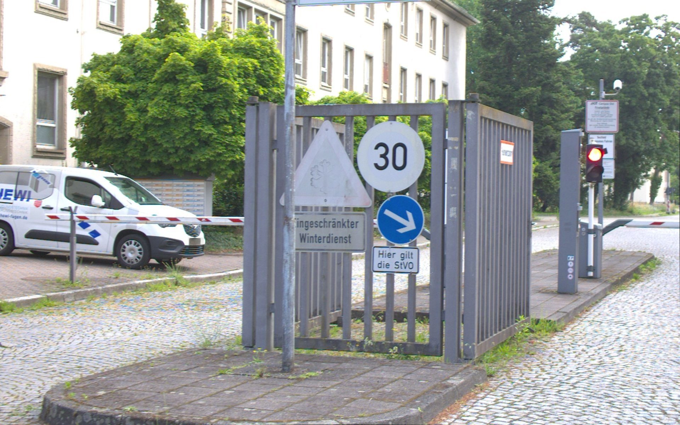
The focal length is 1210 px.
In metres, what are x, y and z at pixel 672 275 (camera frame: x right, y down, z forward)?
(6.31, 1.27, 22.89)

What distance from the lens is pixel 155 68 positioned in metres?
26.9

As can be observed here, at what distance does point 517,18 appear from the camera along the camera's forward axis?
6823 centimetres

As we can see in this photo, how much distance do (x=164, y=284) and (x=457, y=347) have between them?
10697 millimetres

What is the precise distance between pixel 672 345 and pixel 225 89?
15.9 meters

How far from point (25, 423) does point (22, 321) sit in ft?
22.5

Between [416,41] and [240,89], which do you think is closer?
[240,89]

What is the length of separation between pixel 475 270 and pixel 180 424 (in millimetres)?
3719

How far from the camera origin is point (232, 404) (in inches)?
299

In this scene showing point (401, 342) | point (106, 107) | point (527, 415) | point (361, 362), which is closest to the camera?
point (527, 415)

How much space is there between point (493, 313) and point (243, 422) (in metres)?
3.80

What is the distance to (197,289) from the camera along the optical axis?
20.0m

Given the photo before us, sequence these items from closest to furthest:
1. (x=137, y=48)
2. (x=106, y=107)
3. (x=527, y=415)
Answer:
(x=527, y=415) → (x=106, y=107) → (x=137, y=48)

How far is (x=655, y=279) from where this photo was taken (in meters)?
21.8

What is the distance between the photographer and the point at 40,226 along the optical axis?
22.8m

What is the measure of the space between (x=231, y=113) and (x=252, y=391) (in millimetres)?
18492

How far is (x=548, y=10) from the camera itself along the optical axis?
71.0 m

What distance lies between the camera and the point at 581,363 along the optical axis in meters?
11.0

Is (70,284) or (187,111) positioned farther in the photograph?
(187,111)

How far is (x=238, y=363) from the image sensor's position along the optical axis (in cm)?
934

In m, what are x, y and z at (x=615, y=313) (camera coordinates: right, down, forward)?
(3.42, 1.29, 14.95)

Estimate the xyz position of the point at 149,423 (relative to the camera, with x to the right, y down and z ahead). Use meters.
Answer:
(-1.09, 1.24, 7.03)

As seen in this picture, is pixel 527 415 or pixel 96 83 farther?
pixel 96 83
